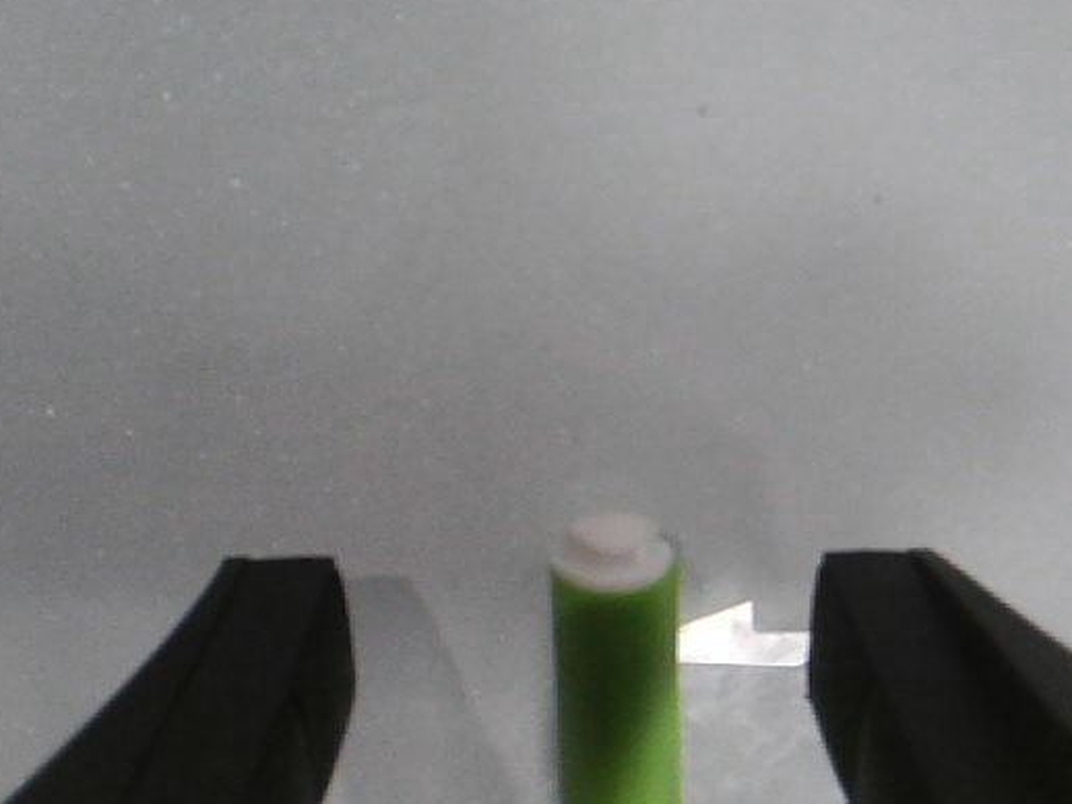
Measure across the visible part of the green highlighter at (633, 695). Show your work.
Physical size ≈ 1.6 cm
Edges: (556, 695), (680, 695)
Size in pixels = 680 - 556 = 124 px
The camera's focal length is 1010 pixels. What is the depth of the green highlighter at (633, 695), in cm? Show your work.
Distance from the camera = focal length · physical size / size in pixels = 1010 · 1.6 / 124 = 13.0 cm
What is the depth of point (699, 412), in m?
0.127
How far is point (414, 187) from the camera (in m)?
0.121
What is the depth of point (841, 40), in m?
0.119
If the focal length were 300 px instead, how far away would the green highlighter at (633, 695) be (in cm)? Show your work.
Distance from the camera = focal length · physical size / size in pixels = 300 · 1.6 / 124 = 3.9 cm
